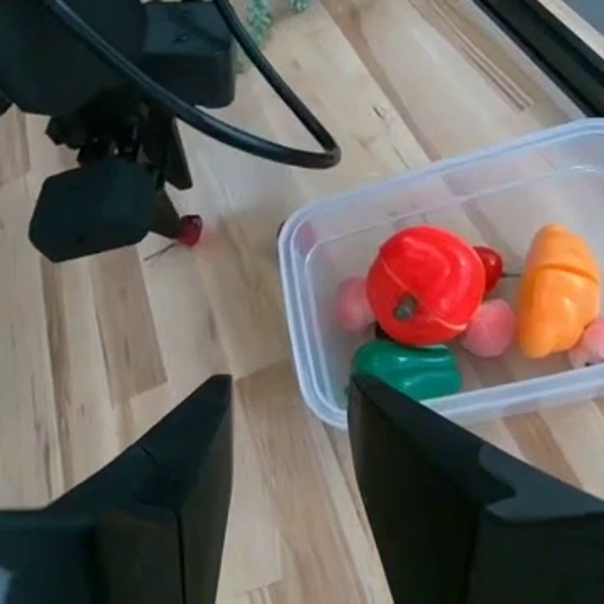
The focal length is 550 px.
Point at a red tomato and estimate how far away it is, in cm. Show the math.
Pixel: (426, 270)
Edges: (396, 340), (452, 235)
Size in the image = √((452 - 396)² + (340 - 235)²) = 119 px
Real size ≈ 5.8 cm
Distance from the camera = focal length × real size / size in the image = 550 × 5.8 / 119 = 26.8 cm
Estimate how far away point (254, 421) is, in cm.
33.7
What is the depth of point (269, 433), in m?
0.331
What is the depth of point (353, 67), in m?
0.441
